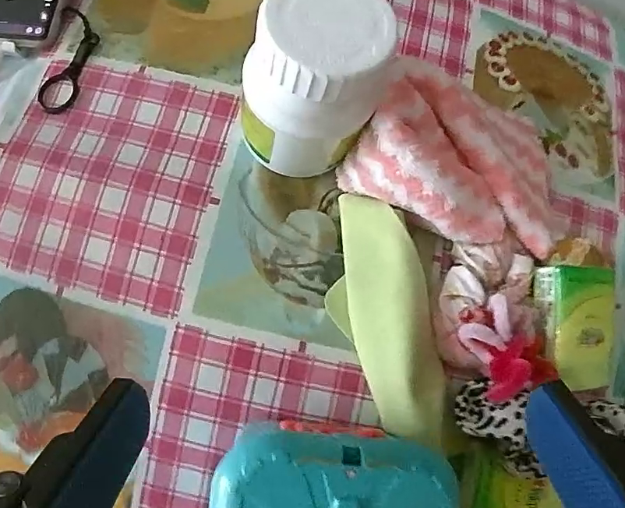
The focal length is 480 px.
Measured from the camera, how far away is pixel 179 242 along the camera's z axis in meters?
0.228

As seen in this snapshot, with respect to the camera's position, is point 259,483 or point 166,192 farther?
point 166,192

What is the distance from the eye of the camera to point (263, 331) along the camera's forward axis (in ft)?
0.738

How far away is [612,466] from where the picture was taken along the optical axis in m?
0.069

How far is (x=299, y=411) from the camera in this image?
22.0 centimetres

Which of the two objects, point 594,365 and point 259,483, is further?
point 594,365

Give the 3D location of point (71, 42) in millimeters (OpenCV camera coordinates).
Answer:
(-145, -125, 240)

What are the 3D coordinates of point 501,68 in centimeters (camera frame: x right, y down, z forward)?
(12.1, -12.0, 27.6)

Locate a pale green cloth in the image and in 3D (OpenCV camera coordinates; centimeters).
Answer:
(387, 307), at (3.4, 2.4, 21.5)

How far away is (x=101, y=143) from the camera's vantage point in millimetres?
232

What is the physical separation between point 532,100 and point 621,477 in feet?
0.875

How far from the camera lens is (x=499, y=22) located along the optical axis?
28.2 centimetres

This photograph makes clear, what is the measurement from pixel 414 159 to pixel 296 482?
0.131 meters

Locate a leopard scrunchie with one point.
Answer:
(500,418)

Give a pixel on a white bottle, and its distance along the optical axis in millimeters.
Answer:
[313, 65], 148 millimeters

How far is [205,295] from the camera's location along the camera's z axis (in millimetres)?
225

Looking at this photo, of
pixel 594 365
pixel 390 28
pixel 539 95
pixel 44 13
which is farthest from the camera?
pixel 539 95

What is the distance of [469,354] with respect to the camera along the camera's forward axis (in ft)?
0.714

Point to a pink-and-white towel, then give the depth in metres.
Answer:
(446, 152), 0.209 metres

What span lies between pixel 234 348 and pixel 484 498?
140 mm

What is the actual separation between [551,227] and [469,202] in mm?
60
